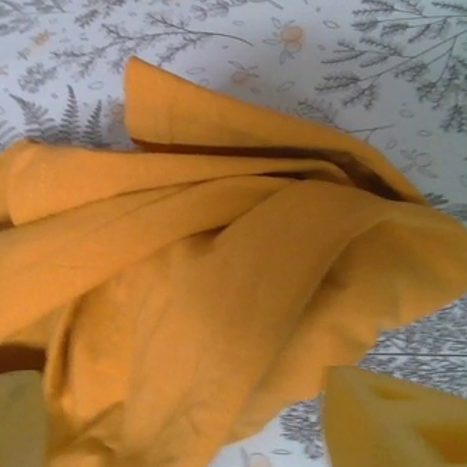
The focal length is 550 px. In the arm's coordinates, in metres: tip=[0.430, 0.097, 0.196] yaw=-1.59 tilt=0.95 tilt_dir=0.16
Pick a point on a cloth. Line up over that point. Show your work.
Cloth: at (28, 264)
Where the gripper would land: (281, 442)
Offset right in the image ≈ -0.099 m
Offset up in the image ≈ 0.074 m
Image right, in the arm's axes = (cos(yaw), sin(yaw)) = (cos(-1.59), sin(-1.59)) = (-0.019, -1.000)
Image up, in the arm's axes = (-sin(yaw), cos(yaw)) = (1.000, -0.019)
Move = offset right · image right + offset up · image up = -0.099 · (-0.019, -1.000) + 0.074 · (1.000, -0.019) = (0.076, 0.098) m
New position = tip + move = (0.430, 0.097) + (0.076, 0.098) = (0.506, 0.195) m
Distance to move = √(0.076² + 0.098²) = 0.124 m
Lined up before moving (within 0.02 m)? 0.124 ≥ 0.02, so no
